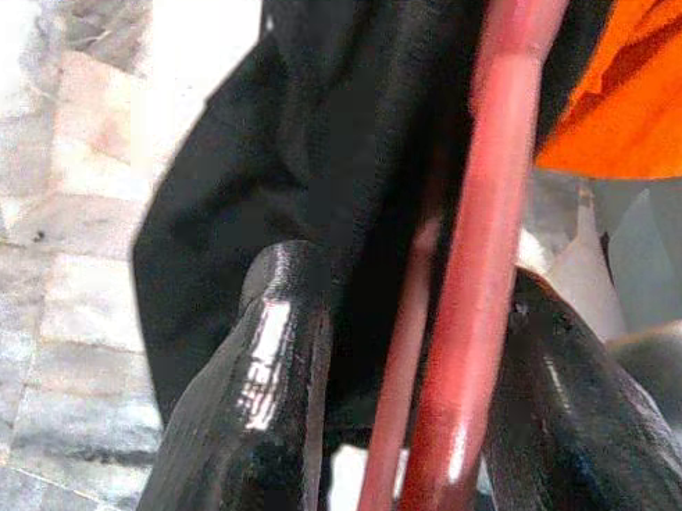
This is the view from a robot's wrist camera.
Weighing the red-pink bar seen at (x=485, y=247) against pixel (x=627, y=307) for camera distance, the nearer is the red-pink bar seen at (x=485, y=247).
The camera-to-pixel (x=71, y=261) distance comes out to 90.1 cm.
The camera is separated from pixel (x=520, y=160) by 7.2 cm.
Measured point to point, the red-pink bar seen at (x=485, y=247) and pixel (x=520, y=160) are 1.2 cm apart.
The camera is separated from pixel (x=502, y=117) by 7.3 cm.
